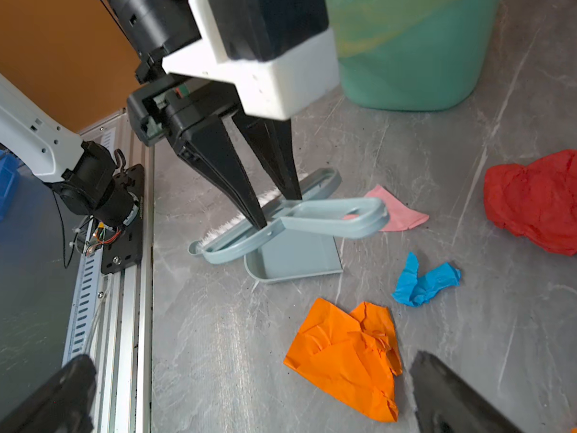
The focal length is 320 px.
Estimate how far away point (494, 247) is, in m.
0.333
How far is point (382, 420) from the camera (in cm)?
28.2
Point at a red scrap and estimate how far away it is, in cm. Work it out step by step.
Pixel: (555, 200)
Opposite edges: (559, 253), (569, 150)
Size in pixels = √((569 − 559)² + (253 − 150)²) = 103 px
Real size ≈ 9.9 cm
Depth = focal length × real size / size in pixels = 320 × 9.9 / 103 = 30.8 cm
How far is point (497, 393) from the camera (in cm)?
27.4
